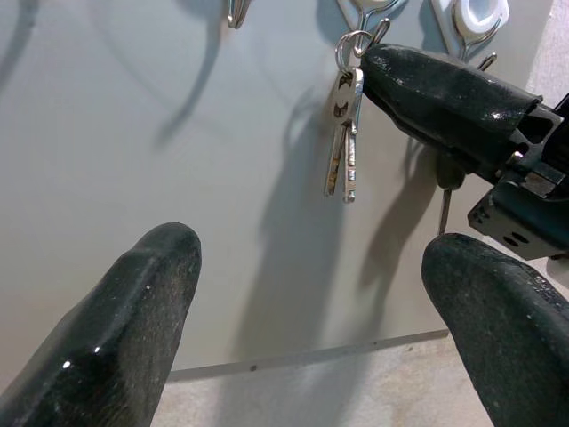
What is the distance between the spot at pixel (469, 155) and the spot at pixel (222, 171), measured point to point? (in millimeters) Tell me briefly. I get 105 millimetres.
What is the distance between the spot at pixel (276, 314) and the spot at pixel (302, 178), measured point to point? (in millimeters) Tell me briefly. I get 81 millimetres.
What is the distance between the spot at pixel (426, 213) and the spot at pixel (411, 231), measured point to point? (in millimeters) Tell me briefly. I get 15 millimetres.
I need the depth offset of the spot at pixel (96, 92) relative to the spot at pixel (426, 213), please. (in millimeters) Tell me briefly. Looks like -85 millimetres.
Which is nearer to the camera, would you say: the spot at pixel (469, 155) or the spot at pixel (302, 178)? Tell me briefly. Looks like the spot at pixel (469, 155).
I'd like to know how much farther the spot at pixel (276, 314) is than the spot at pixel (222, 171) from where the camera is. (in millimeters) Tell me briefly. The spot at pixel (276, 314) sits 40 millimetres further back.
